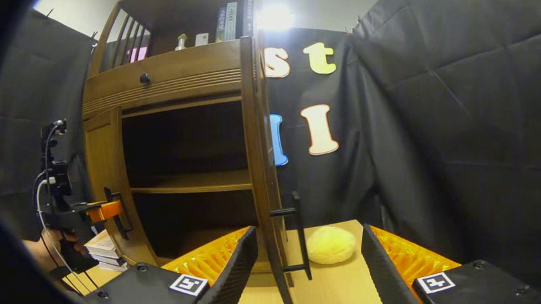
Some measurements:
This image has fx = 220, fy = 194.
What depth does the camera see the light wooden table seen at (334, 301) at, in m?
The light wooden table seen at (334, 301) is at a depth of 0.431m.
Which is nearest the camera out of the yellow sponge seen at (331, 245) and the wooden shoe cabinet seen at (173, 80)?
Measured from the camera, the closer of the yellow sponge seen at (331, 245) and the wooden shoe cabinet seen at (173, 80) is the wooden shoe cabinet.
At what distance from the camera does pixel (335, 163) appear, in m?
From the viewpoint of this photo, pixel (335, 163) is 1.290m away.
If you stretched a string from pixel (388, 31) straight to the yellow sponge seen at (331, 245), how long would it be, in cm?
Pixel (388, 31) and the yellow sponge seen at (331, 245) sit about 115.1cm from each other.
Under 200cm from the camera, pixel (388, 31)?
Yes
